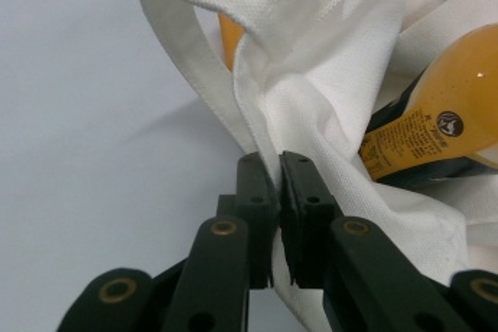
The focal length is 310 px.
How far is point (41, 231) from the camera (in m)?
0.185
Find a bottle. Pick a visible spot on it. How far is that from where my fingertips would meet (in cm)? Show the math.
Where the fingertips would meet: at (271, 176), depth ≈ 11.2 cm
Bottle: at (474, 104), depth ≈ 11.3 cm
Forward = object depth − fingertip depth = 11.3 − 11.2 = 0.1 cm
Right of the fingertips ≈ 7.5 cm
Down from the fingertips ≈ -2.6 cm
Total distance = √(forward² + right² + down²) = √(0.1² + 7.5² + (-2.6)²) = 7.9 cm
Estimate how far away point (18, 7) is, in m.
0.221
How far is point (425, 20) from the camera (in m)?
0.172
